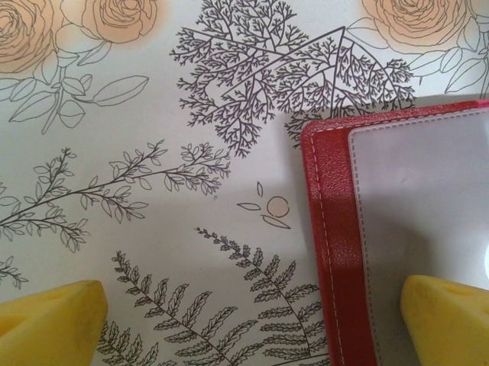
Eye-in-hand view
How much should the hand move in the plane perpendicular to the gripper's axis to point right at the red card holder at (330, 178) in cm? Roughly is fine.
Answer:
right by 3, then up by 3
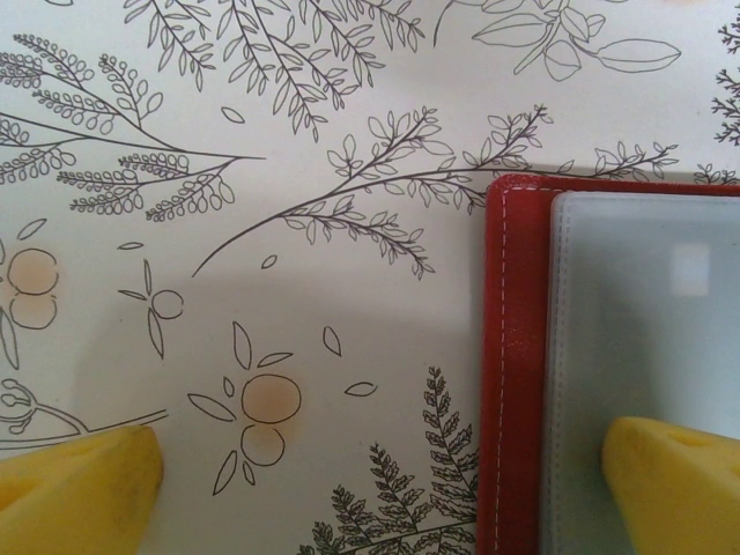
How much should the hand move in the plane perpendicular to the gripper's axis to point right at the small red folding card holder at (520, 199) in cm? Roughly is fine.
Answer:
right by 3, then up by 4
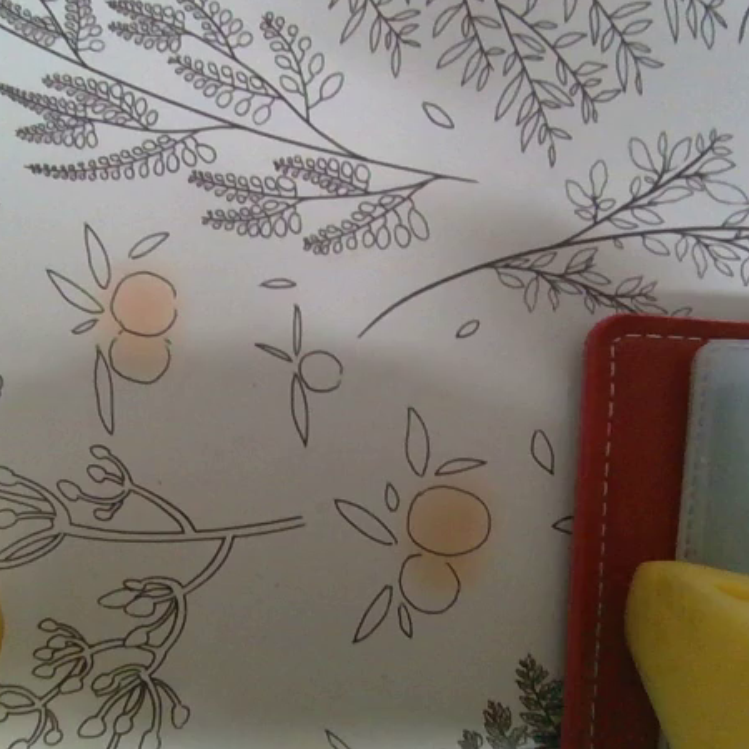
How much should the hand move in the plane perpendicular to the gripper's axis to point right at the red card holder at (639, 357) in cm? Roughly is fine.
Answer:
right by 5, then up by 3
